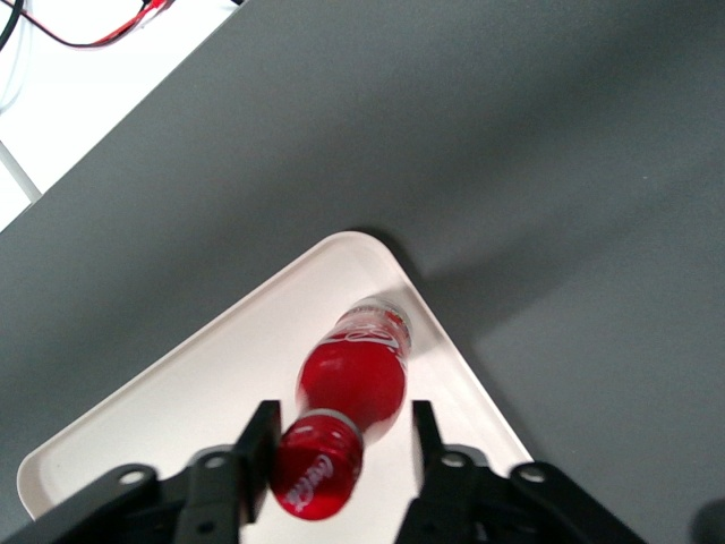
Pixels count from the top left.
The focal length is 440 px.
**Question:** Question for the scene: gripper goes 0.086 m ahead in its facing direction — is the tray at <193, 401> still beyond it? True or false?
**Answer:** True

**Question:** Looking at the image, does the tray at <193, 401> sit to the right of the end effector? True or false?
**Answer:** False

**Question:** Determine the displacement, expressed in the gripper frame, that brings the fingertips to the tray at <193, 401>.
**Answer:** Left 12.4 cm, then down 6.7 cm, then forward 16.8 cm

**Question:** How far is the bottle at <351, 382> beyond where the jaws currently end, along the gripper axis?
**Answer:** 1.1 cm

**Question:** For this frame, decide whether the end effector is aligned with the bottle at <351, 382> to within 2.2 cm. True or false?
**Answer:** True

